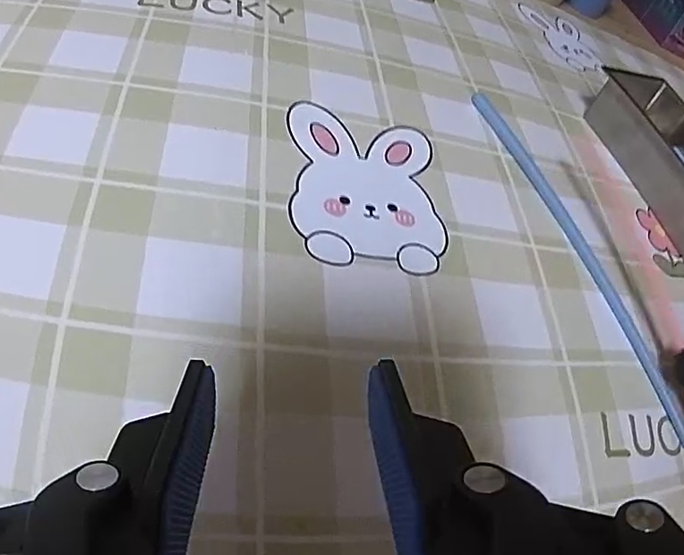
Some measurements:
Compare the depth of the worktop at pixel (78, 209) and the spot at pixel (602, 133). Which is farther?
The spot at pixel (602, 133)
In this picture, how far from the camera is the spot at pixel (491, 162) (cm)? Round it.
28 centimetres
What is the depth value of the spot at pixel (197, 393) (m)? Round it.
0.11 metres
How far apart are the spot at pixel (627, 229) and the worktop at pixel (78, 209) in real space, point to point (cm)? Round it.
29 centimetres
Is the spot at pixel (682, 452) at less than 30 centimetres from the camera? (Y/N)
Y
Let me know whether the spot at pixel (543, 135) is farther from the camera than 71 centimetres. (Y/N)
N
